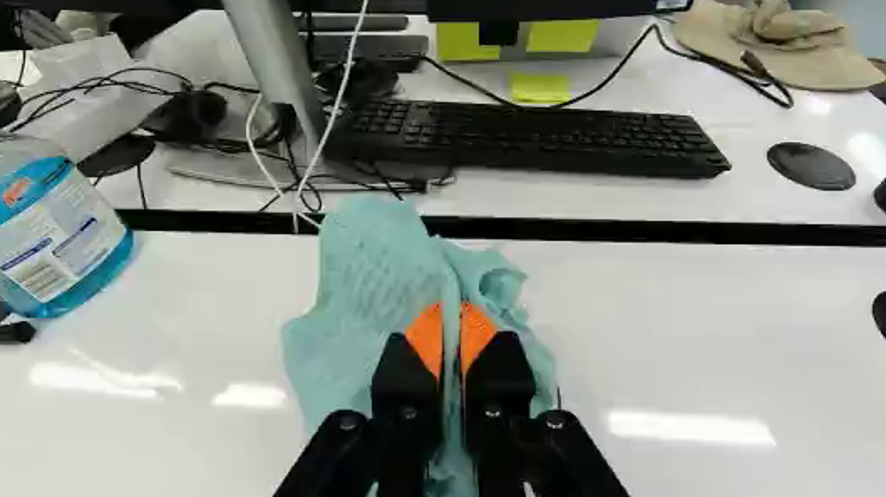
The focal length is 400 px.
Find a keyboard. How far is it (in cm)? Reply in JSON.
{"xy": [523, 139], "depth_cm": 44.7}
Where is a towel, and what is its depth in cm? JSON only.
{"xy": [362, 297], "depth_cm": 19.0}
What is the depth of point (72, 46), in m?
0.484
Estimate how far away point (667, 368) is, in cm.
30.1
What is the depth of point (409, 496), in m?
0.102
